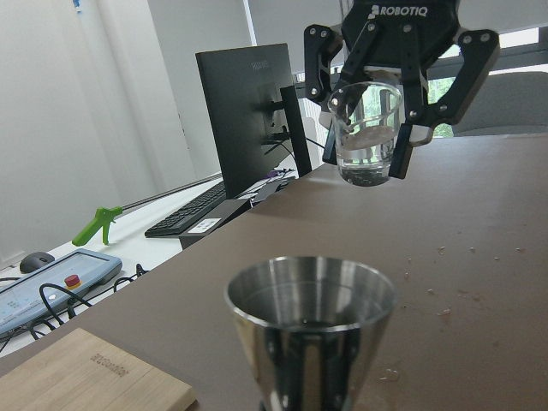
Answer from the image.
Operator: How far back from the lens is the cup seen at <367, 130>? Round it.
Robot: around 26 centimeters
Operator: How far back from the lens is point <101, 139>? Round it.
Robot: around 266 centimeters
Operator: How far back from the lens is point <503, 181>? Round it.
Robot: around 76 centimeters
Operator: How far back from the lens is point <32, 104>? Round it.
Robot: around 231 centimeters
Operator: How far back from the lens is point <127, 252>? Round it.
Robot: around 108 centimeters
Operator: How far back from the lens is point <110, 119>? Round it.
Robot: around 253 centimeters
